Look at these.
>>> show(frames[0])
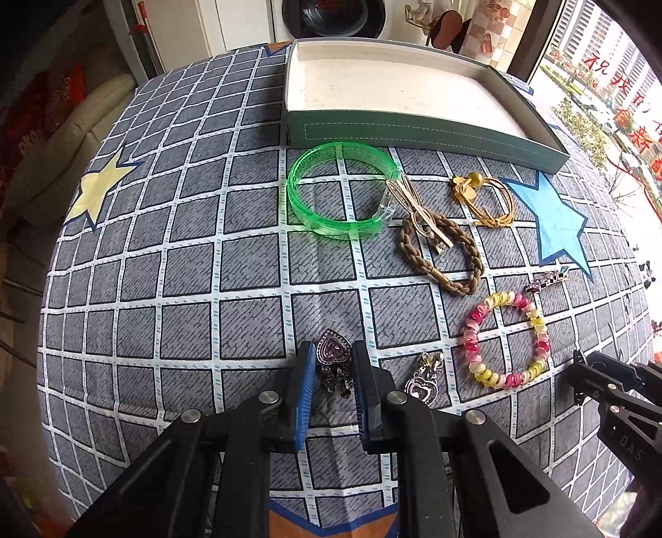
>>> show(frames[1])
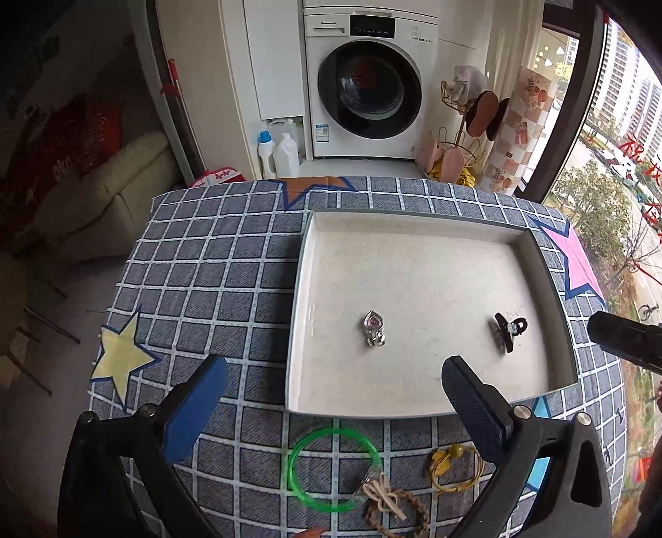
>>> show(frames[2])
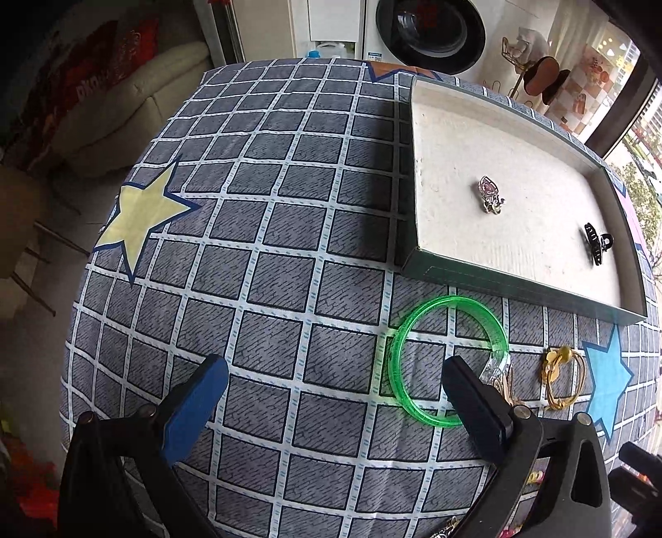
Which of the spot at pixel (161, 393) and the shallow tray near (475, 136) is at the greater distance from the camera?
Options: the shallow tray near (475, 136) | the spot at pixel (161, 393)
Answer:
the shallow tray near (475, 136)
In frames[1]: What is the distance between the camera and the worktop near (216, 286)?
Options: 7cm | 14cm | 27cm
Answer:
27cm
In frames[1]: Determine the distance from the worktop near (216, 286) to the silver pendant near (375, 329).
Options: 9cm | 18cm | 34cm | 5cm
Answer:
18cm
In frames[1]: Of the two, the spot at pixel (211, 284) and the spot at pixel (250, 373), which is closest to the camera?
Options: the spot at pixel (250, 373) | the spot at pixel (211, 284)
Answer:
the spot at pixel (250, 373)
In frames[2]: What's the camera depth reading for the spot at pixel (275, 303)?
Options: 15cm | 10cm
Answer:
15cm
